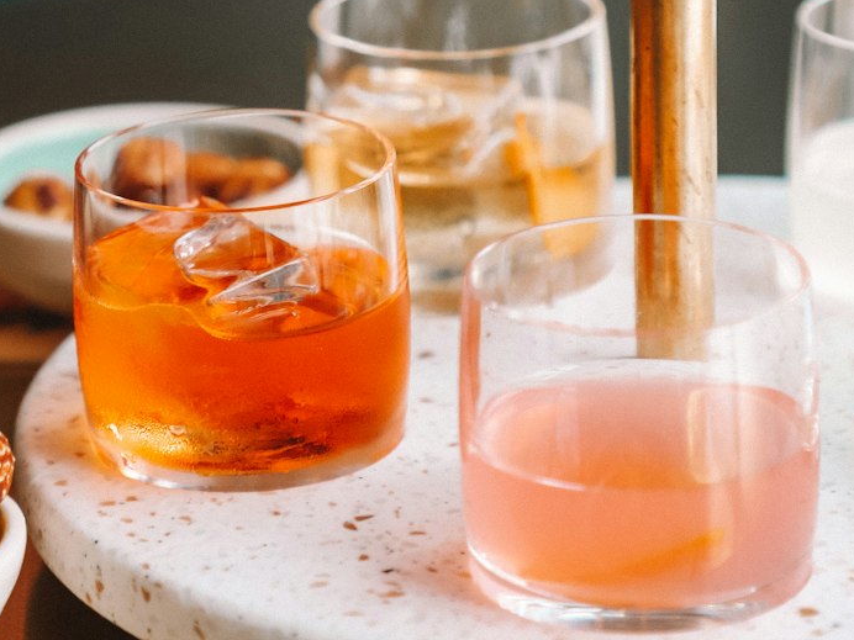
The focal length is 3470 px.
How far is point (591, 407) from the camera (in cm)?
76.9
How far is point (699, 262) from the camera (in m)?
0.813
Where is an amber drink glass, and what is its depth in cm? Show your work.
Pixel: (241, 297)
Edge pixels: (230, 109), (252, 486)
Span in pixels = √((252 - 230)² + (486 - 109)²) = 378 px
True span ≈ 9.2 cm
Depth = focal length · true span / span in pixels = 3470 · 9.2 / 378 = 84.5 cm
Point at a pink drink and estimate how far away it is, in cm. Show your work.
Pixel: (642, 490)
Edge pixels: (464, 482), (816, 497)
Span in pixels = √((816 - 464)² + (497 - 482)²) = 352 px
True span ≈ 7.7 cm
Depth = focal length · true span / span in pixels = 3470 · 7.7 / 352 = 75.9 cm
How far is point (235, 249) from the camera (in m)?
0.844
